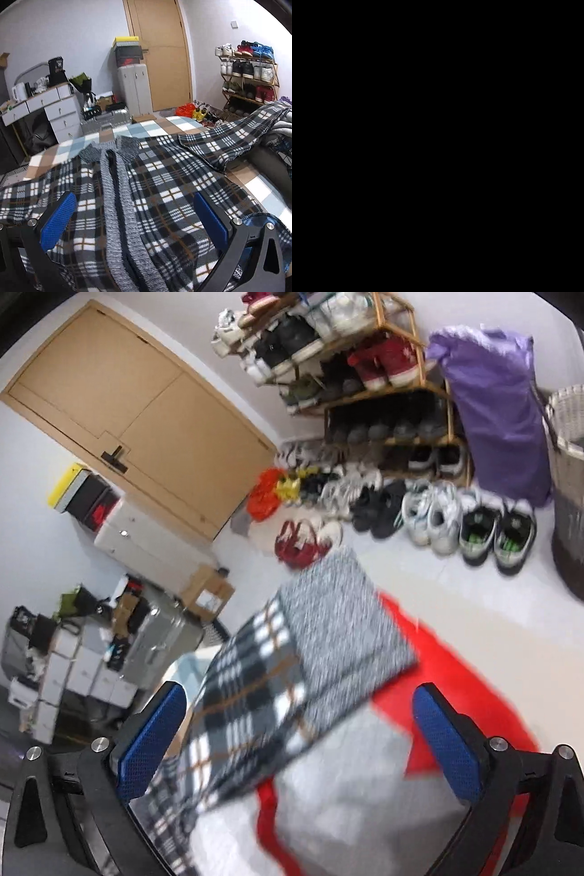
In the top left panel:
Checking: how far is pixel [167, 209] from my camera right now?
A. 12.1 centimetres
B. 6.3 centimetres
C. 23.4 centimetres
C
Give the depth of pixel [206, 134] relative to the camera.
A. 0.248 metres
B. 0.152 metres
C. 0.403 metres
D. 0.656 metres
C
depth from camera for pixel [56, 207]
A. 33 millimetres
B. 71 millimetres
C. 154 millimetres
B
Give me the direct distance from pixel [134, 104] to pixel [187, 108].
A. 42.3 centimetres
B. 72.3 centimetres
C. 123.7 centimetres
B
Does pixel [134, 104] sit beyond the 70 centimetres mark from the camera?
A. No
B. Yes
B
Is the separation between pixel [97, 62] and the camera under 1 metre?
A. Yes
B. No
B
